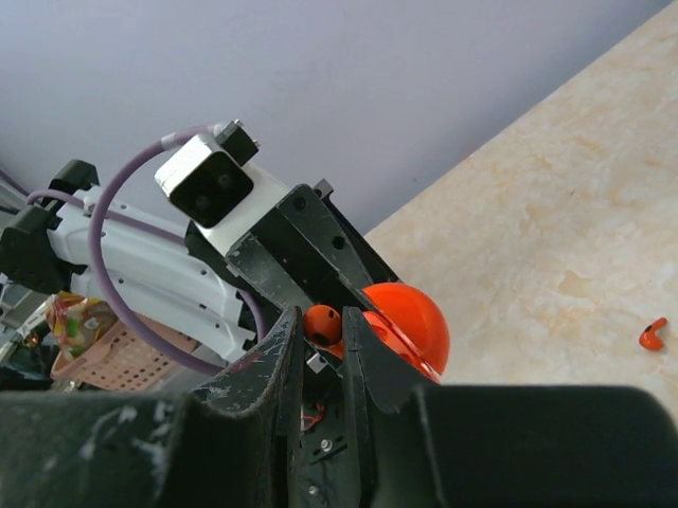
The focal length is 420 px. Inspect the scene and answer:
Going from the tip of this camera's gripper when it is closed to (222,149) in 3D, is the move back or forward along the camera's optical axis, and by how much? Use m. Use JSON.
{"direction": "forward", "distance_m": 0.080}

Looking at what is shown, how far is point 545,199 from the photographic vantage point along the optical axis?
524mm

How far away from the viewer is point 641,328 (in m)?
0.361

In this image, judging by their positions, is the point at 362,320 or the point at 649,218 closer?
the point at 362,320

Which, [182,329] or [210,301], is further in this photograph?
[182,329]

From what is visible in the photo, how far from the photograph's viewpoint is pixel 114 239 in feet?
1.224

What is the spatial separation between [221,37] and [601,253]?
0.561m

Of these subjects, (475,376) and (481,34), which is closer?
(475,376)

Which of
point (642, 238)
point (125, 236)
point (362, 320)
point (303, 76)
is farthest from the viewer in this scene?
point (303, 76)

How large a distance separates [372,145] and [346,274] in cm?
54.0

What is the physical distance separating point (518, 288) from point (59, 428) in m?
0.493

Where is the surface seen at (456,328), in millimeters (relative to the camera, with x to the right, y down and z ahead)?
(139, 85, 493)

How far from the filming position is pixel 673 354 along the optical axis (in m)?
0.335

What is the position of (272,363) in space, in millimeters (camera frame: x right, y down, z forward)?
(-15, 23, 92)

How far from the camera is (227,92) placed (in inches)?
24.82

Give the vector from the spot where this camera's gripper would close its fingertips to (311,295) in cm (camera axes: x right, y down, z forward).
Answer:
(-1.1, 0.1, 8.0)

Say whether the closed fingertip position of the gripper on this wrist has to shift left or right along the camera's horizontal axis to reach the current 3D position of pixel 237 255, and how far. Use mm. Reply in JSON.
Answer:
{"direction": "left", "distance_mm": 52}

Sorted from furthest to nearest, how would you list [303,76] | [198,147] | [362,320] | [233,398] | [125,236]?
[303,76], [125,236], [198,147], [362,320], [233,398]

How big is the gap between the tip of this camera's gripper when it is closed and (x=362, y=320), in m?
0.025

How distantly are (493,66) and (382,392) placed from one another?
0.720 m

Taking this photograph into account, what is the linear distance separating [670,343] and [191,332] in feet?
1.486

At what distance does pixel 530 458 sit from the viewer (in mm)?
31

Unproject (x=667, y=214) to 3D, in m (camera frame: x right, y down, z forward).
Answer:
(0.327, -0.043, 0.407)

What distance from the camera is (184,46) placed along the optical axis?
58.6 cm

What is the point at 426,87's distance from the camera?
2.197 ft

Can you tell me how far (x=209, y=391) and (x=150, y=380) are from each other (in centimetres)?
95.2

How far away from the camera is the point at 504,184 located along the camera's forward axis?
23.17 inches
